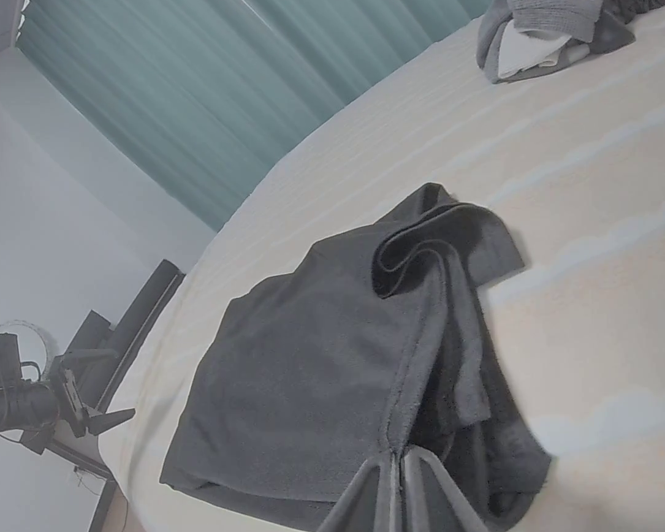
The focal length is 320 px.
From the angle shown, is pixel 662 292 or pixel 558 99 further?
pixel 558 99

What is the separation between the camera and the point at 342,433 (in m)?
0.133

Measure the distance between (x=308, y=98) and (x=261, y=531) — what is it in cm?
186.7

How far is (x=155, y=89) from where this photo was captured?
1.879m

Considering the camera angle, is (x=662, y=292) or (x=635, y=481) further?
(x=662, y=292)

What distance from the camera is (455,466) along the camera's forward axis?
9.0cm

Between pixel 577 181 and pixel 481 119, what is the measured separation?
168 mm

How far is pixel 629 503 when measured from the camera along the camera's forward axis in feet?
0.161

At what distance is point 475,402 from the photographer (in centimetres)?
9.9

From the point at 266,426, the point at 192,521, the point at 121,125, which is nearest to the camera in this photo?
the point at 266,426

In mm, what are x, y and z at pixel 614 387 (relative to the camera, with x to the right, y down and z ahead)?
(91, 39, 73)

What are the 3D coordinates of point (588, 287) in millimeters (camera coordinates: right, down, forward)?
(103, 7, 103)

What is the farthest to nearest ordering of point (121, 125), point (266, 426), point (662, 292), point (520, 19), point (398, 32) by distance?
point (121, 125) > point (398, 32) > point (520, 19) > point (266, 426) > point (662, 292)

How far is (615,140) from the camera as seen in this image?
13.5 centimetres

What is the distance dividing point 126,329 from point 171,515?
2291mm

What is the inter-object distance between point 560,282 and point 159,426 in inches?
19.05

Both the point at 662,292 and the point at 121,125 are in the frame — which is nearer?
the point at 662,292

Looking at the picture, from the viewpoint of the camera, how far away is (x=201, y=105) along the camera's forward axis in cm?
189.2

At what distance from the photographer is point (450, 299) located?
138 millimetres

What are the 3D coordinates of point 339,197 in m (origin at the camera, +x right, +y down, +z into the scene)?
(0.008, -0.091, 0.424)

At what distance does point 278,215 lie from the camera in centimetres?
62.7

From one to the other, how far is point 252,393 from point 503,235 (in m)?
0.187

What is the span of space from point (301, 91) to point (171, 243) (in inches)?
61.86
